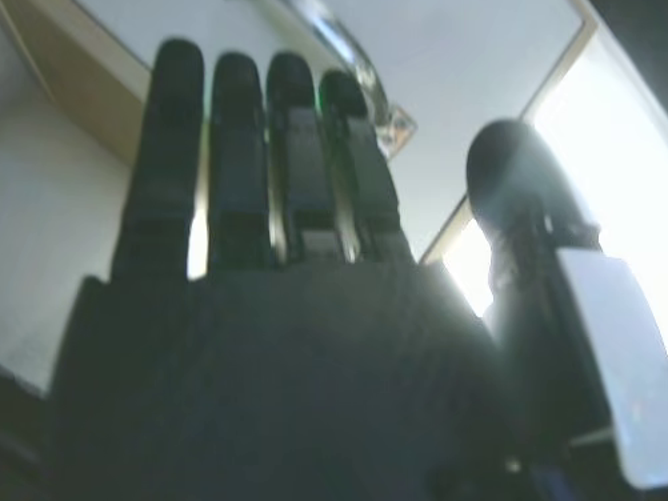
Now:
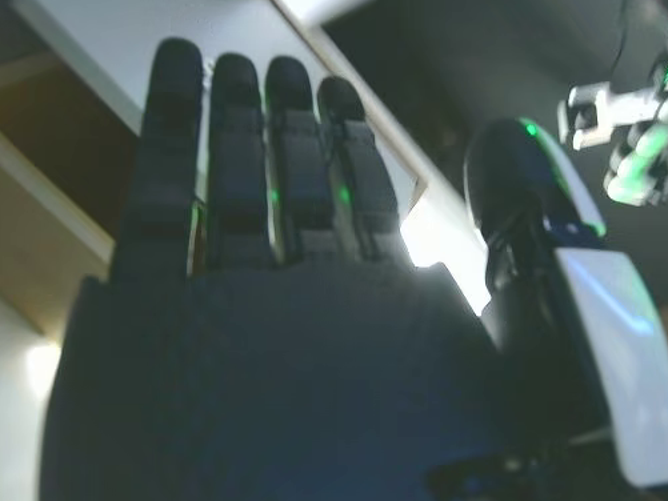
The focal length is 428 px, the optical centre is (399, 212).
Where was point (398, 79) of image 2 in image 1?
out of view
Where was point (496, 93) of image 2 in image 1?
out of view
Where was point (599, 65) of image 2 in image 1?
out of view
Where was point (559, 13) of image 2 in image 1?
out of view
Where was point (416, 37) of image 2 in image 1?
out of view
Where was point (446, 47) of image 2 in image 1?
out of view
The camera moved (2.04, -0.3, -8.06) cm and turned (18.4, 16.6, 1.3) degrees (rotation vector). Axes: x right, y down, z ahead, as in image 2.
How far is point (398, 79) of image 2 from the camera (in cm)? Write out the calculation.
Same point in image 1: out of view, so can't triangulate
Depth by eye ~ 97.3 cm
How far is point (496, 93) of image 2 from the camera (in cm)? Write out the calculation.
Same point in image 1: out of view, so can't triangulate
Depth by eye ~ 93.4 cm
